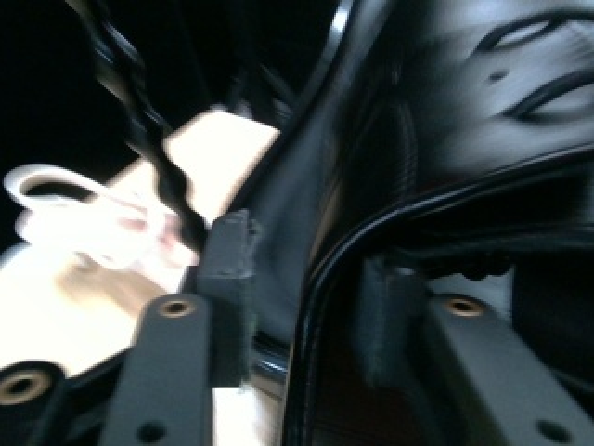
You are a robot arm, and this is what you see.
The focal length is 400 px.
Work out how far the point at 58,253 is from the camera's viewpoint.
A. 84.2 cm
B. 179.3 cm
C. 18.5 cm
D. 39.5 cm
D.
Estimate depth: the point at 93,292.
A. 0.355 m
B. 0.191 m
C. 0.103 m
A.
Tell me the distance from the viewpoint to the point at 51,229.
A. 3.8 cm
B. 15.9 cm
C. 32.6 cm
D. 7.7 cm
C.
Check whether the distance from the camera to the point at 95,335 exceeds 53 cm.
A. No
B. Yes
A.
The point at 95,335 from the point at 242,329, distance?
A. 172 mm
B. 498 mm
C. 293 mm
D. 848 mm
C.
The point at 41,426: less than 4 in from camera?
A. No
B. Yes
B.
